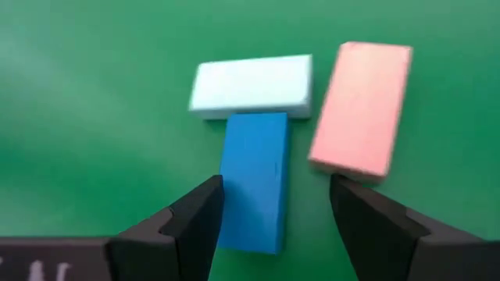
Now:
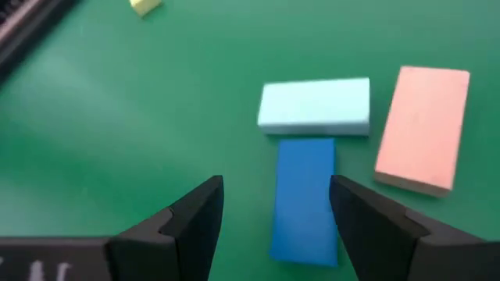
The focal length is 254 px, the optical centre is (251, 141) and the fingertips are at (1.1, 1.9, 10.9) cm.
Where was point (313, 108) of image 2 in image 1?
[250, 89]
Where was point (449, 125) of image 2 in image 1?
[388, 108]
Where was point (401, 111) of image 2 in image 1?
[340, 92]
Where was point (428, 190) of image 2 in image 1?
[365, 177]
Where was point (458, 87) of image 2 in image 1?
[399, 65]
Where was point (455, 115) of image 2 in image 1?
[395, 95]
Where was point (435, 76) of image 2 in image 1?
[377, 52]
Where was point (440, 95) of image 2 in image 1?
[380, 74]
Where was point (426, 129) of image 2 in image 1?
[364, 112]
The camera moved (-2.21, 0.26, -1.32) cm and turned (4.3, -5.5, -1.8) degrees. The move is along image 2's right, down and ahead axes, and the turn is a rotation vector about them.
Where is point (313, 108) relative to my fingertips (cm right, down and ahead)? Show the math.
Same point in image 1: (250, 89)
Lens distortion: small
Corrected for the turn = (250, 89) rotated by (-4.3, 5.5, 1.8) degrees = (276, 109)
Disparity in x = 276 - 313 = -37 px
Pixels from centre = 276 - 251 = 25 px
Depth = (focal length × move right - pixels from centre × move ahead) / disparity = (254 × (-2.21) - 25 × (-1.32)) / (-37) = (-561.34 - (-33)) / (-37) = -528.34 / (-37) = 14.3 cm
Right of the camera = (x - centre x) × depth / focal length = (313 - 251) × 14.3 / 254 = 3.5 cm
Down from the camera = (y - centre y) × depth / focal length = (108 - 141) × 14.3 / 254 = -1.9 cm
From the fingertips = (right, down, depth) - fingertips = (3.5, -1.9, 14.3) - (1.1, 1.9, 10.9) = (2.4, -3.8, 3.4) cm
Would the fingertips close on that exact spot? no
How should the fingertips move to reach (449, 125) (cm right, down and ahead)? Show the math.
Same point in image 1: (388, 108)
Lens distortion: small
Corrected for the turn = (388, 108) rotated by (-4.3, 5.5, 1.8) degrees = (421, 131)
Disparity in x = 421 - 449 = -28 px
Pixels from centre = 421 - 251 = 170 px
Depth = (focal length × move right - pixels from centre × move ahead) / disparity = (254 × (-2.21) - 170 × (-1.32)) / (-28) = (-561.34 - (-224.4)) / (-28) = -336.94 / (-28) = 12.0 cm
Right of the camera ≈ 9.5 cm
Down from the camera ≈ -0.8 cm
From the fingertips = (right, down, depth) - fingertips = (9.5, -0.8, 12.0) - (1.1, 1.9, 10.9) = (8.4, -2.7, 1.1) cm
Would the fingertips close on that exact spot? no
